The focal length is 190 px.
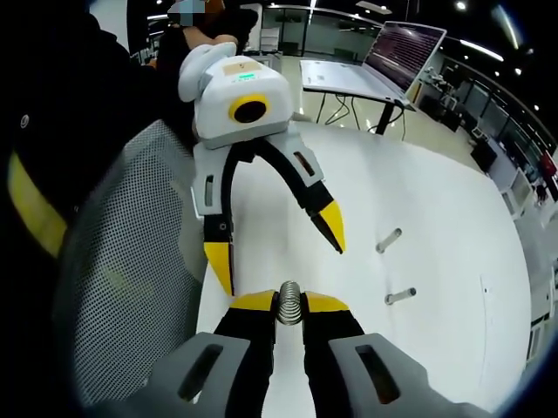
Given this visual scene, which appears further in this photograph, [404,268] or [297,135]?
[404,268]

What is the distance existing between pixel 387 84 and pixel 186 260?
60.4cm

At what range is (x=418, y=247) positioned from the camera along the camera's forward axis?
26.9 cm

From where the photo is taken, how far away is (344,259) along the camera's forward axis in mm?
255

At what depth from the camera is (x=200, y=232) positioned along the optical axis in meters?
0.269

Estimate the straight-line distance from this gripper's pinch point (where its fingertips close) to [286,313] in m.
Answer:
0.021

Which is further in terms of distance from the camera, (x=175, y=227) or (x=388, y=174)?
(x=388, y=174)

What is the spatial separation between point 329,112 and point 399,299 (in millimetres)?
2478

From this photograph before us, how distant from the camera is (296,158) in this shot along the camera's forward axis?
0.164 m

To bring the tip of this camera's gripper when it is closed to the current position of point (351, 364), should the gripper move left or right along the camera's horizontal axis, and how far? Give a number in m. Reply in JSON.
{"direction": "right", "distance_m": 0.017}

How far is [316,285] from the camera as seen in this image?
0.234 meters

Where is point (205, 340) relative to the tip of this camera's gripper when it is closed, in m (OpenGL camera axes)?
(-0.035, 0.014, 0.072)

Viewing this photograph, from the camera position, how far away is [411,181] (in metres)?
0.368

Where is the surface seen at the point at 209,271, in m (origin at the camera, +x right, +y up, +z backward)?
(-0.107, -0.082, -0.236)

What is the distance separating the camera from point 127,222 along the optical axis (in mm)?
150

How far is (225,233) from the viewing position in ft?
0.459

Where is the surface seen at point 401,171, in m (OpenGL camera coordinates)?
(0.286, 0.102, -0.385)

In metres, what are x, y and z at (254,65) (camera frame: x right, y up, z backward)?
(-0.021, 0.100, -0.094)

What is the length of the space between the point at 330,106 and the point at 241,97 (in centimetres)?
272.0

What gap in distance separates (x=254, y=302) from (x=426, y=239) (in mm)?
345

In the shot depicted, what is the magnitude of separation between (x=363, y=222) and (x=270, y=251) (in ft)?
0.529

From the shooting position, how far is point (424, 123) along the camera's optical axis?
2.586 m

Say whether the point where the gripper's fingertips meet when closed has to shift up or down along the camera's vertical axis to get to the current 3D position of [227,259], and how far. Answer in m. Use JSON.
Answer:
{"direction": "up", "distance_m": 0.025}

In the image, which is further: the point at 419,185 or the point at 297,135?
the point at 419,185

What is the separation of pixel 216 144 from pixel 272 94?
0.200 feet

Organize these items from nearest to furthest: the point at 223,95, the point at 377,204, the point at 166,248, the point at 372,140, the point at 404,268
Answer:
the point at 223,95 < the point at 166,248 < the point at 404,268 < the point at 377,204 < the point at 372,140

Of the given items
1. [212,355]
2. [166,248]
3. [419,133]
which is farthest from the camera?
[419,133]
